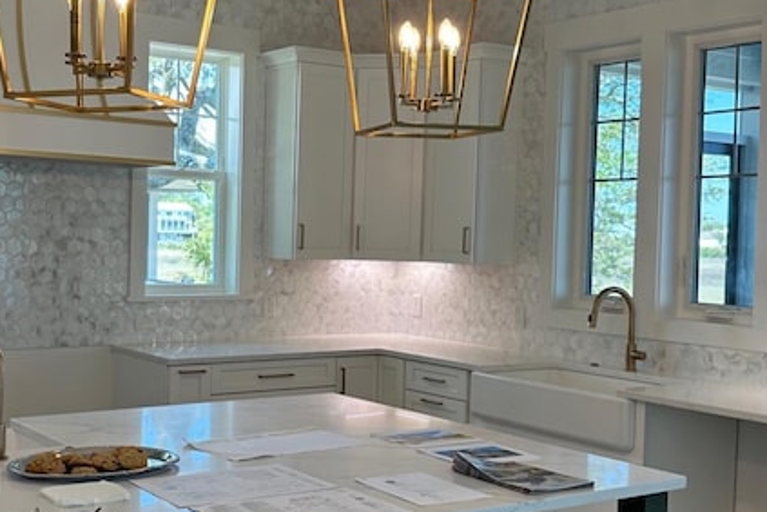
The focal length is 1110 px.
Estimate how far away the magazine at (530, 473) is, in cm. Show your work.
Opposite edges: (455, 452), (584, 491)
Actual size ≈ 32.7 cm
Size in pixels = √((584 - 455)² + (491 - 452)²) = 135 px
Distance from the camera = focal length × actual size / size in pixels = 1110 × 32.7 / 135 = 268.9 cm
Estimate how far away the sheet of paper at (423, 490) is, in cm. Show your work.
Opposite edges: (359, 481), (487, 497)
Actual size ≈ 29.8 cm
Size in pixels = √((487 - 359)² + (497 - 481)²) = 129 px
Distance from the camera = focal length × actual size / size in pixels = 1110 × 29.8 / 129 = 256.4 cm
